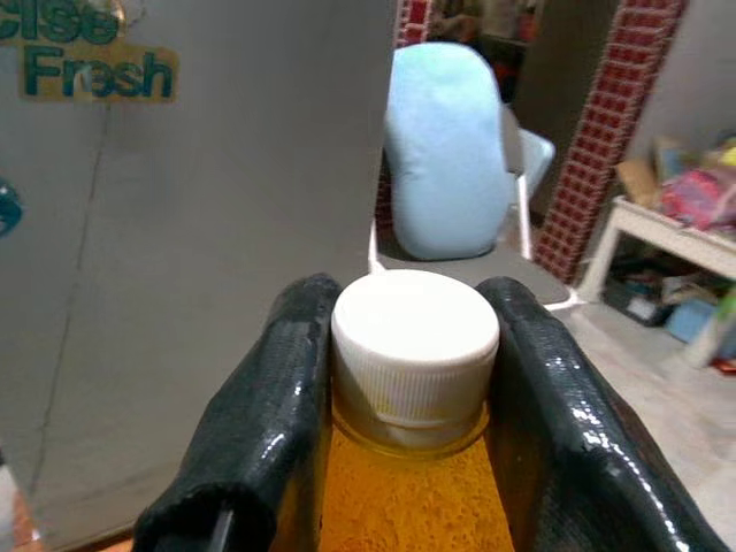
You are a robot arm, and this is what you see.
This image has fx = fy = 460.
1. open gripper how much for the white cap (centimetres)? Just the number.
2.4
